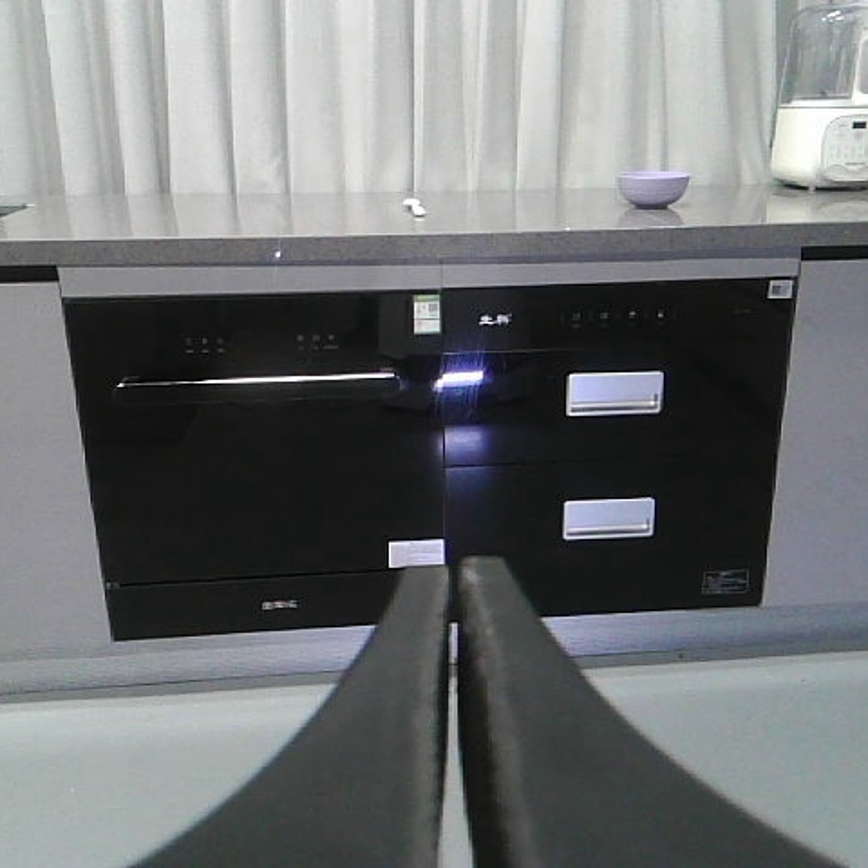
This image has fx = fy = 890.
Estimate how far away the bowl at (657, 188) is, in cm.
156.1
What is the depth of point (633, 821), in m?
0.064
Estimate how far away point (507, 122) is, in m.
1.966
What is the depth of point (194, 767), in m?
1.433
